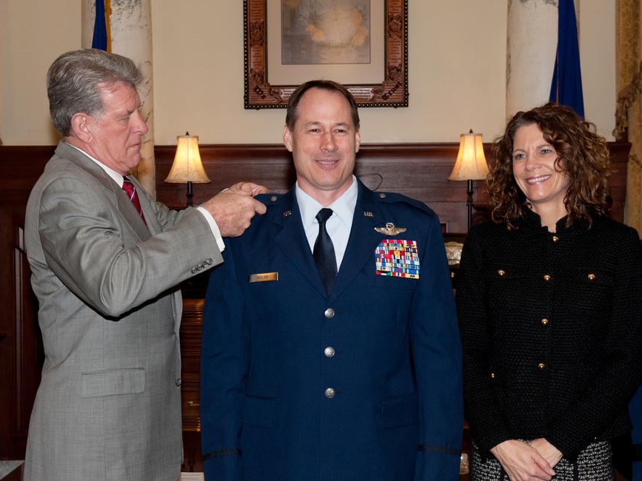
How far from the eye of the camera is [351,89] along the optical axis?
6.14m

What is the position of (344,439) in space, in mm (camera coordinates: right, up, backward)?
(65, -551, -2076)

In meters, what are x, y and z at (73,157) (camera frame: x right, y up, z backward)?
(-0.76, 0.25, -2.29)

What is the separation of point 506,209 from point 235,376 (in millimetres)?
1027

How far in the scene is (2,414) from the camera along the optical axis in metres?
5.79

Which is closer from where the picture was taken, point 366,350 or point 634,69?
point 366,350

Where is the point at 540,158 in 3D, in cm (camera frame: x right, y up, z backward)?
(68, 25, -233)

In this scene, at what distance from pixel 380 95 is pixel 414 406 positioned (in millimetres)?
4320

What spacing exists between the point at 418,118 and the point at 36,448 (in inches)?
181

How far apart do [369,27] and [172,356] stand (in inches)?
172

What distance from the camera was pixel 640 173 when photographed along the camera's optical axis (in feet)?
19.4

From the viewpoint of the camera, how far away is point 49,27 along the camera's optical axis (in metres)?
6.15

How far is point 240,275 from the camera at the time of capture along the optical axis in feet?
7.30

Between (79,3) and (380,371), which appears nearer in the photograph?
(380,371)

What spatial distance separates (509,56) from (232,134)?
2296 mm

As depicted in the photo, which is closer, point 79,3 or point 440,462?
point 440,462

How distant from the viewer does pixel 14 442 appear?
18.8 feet

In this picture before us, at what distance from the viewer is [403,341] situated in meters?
2.18

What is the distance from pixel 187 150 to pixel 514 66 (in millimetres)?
2559

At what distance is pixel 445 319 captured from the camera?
7.06 feet

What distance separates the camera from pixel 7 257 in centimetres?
581
